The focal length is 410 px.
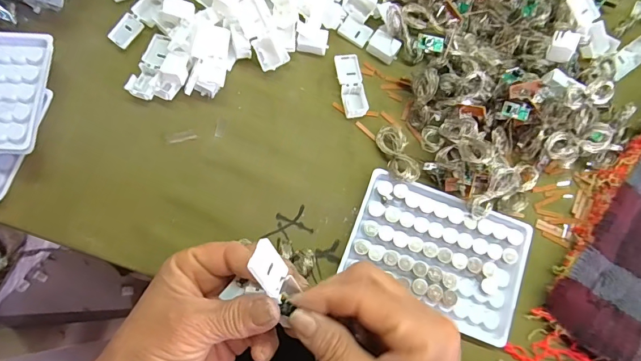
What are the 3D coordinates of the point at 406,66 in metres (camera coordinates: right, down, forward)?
(0.076, -0.100, 0.360)

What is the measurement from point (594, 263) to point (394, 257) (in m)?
0.15

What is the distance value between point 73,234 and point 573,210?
388 millimetres

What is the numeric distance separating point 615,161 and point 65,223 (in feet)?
1.42

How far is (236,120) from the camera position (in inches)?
13.17

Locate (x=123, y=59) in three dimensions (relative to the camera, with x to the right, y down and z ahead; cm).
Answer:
(-16.4, -10.0, 34.1)

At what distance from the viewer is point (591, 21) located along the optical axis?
1.122 ft

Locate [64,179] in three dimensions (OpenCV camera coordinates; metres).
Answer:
(-0.196, -0.001, 0.314)

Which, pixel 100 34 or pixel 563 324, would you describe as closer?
pixel 563 324

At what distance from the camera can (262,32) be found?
1.085 feet

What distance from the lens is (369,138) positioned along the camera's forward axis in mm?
334

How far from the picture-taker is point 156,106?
1.099 feet

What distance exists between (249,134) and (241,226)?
0.245 feet

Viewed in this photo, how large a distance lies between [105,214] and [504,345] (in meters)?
0.31

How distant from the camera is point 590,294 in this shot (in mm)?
295

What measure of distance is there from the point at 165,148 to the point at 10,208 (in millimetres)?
121

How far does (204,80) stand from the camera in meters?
0.32

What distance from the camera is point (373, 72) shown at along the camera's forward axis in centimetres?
35.2

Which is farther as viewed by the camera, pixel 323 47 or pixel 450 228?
pixel 323 47

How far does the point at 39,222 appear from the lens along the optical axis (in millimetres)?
310
